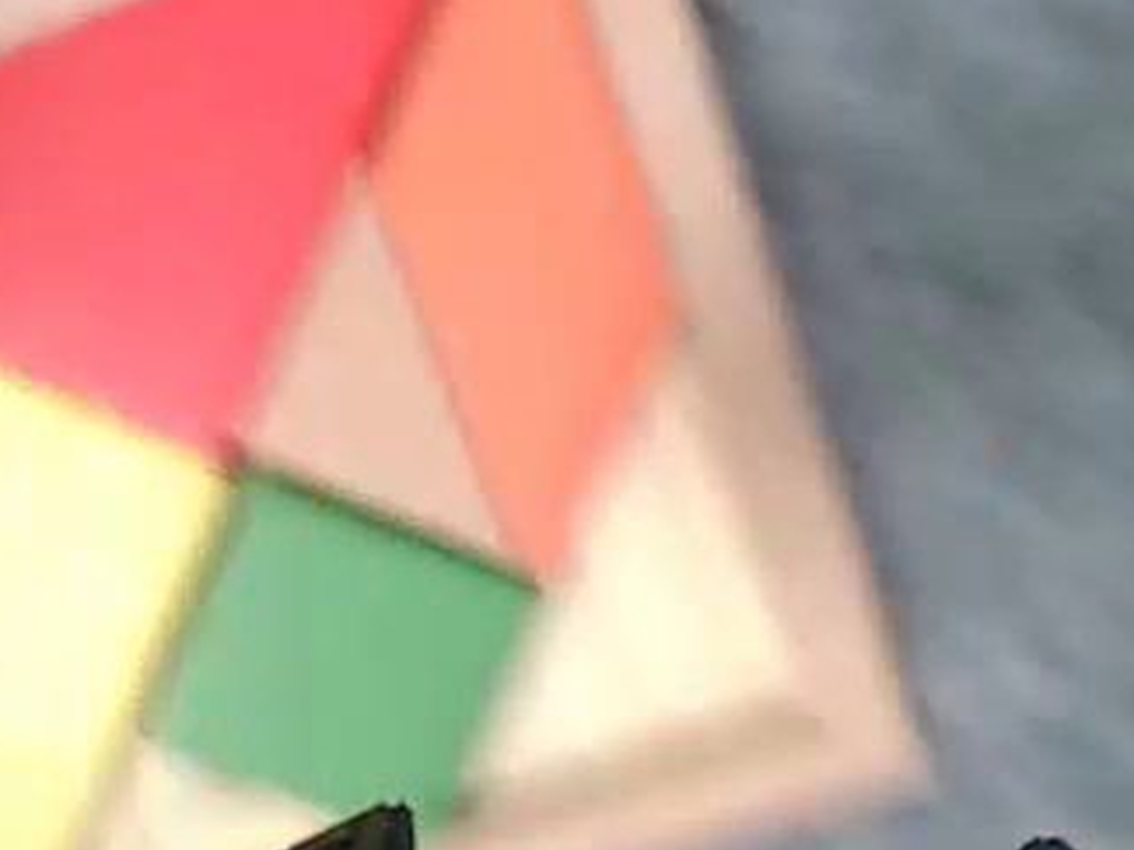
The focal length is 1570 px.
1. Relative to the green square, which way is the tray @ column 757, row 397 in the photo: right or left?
right
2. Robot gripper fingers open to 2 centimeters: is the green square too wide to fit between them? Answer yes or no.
yes
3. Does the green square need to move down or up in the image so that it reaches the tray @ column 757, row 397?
up
